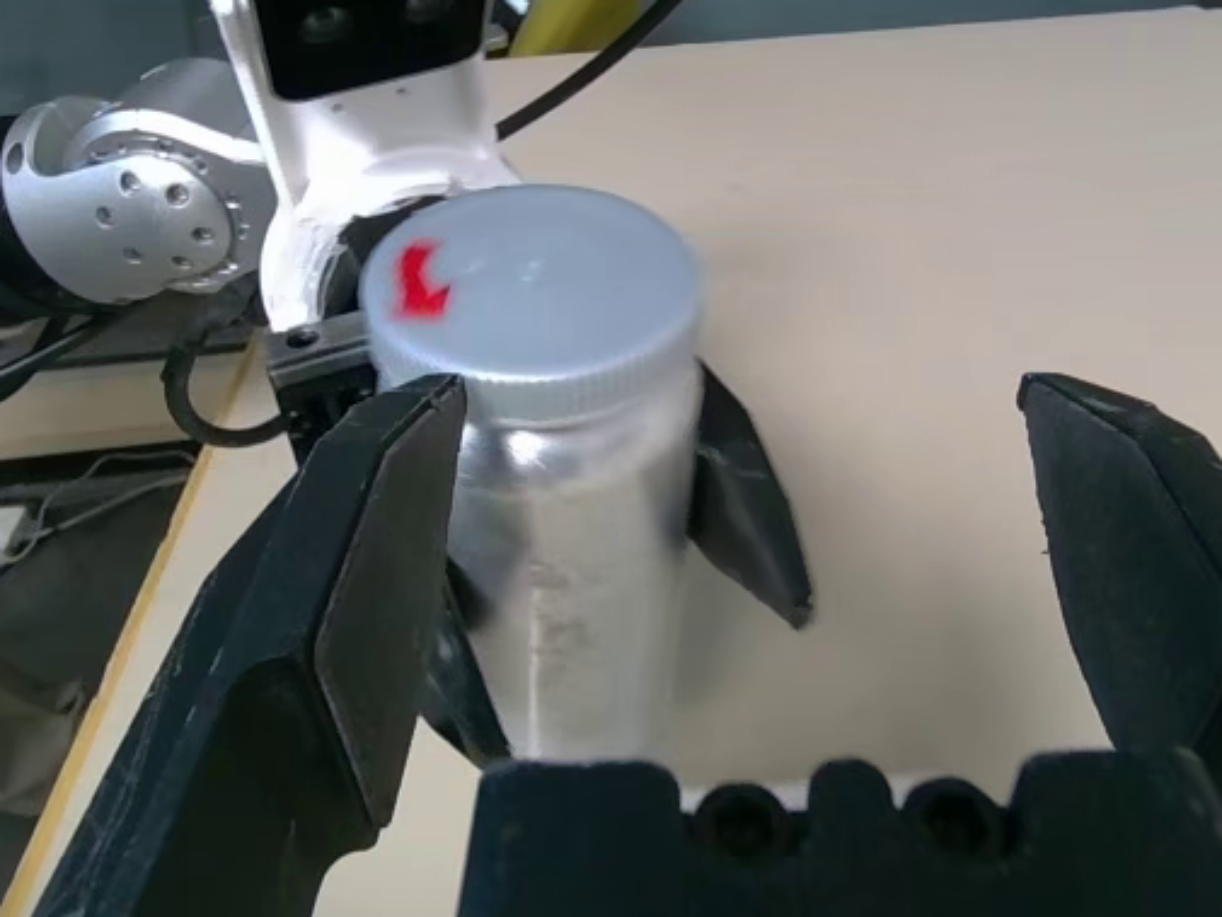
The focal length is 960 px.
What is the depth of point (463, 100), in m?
0.202
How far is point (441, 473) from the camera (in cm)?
11.5
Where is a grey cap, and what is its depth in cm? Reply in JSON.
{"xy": [555, 293], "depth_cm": 14.6}
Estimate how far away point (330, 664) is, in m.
0.078
